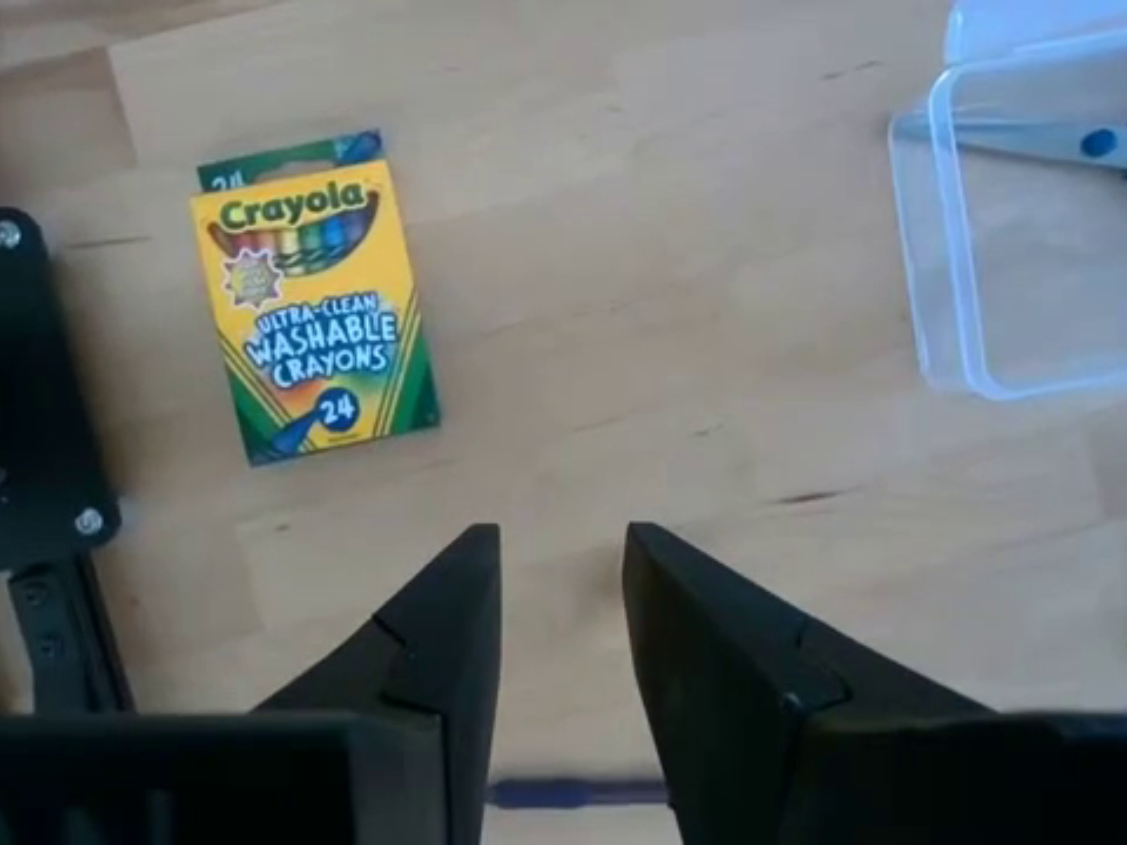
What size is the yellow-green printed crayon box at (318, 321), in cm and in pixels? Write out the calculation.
Physical span ≈ 12.1 cm
Edge pixels: (281, 148), (345, 444)
Span in pixels = √((345 − 281)² + (444 − 148)²) = 303 px
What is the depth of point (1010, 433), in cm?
31.8
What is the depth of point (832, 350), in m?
0.31
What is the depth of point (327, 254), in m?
0.27
